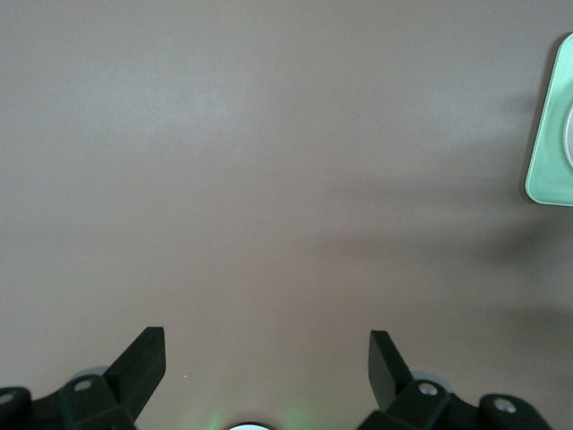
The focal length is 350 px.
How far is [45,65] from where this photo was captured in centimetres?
53.9

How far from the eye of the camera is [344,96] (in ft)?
1.795

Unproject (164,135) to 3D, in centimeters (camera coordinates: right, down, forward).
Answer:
(-20.3, -13.5, 56.1)

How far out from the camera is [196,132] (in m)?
0.560

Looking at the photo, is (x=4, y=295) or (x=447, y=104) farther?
(x=4, y=295)

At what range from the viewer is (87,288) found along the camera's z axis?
0.619 meters

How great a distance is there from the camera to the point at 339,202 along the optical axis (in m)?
0.582

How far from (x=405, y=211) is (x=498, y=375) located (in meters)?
0.372

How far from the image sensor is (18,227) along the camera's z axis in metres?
0.595

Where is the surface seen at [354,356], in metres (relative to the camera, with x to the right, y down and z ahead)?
(0.122, 0.255, 0.643)

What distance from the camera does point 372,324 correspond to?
62.9 centimetres

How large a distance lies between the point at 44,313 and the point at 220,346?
0.328 metres

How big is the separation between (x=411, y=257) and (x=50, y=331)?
2.200 ft

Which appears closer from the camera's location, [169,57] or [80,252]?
[169,57]

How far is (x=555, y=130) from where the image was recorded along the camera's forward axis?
0.550 metres

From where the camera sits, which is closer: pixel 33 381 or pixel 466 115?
pixel 466 115

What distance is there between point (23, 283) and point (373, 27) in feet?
2.415
